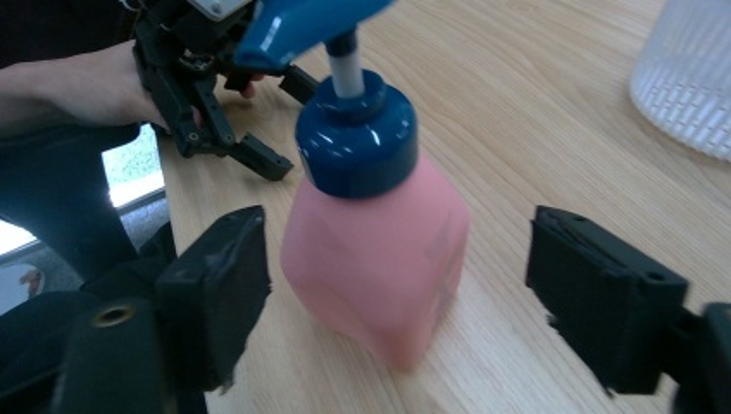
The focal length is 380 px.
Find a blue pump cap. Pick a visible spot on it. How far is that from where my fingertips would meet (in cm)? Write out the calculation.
Where the fingertips would meet: at (394, 228), depth ~ 11.2 cm
Blue pump cap: at (356, 131), depth ~ 10.3 cm
Ahead = object depth - fingertip depth = 10.3 - 11.2 = -0.9 cm
Right of the fingertips ~ -1.1 cm
Down from the fingertips ~ -2.7 cm
Straight-line distance = sqrt(ahead**2 + right**2 + down**2) = sqrt((-0.9)**2 + (-1.1)**2 + (-2.7)**2) = 3.1 cm
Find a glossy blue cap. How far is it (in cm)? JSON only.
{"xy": [293, 25], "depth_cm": 6.9}
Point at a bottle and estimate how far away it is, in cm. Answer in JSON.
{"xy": [374, 245], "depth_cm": 12.3}
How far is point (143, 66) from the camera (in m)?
0.250
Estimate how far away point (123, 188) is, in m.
1.216
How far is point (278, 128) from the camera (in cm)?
32.5
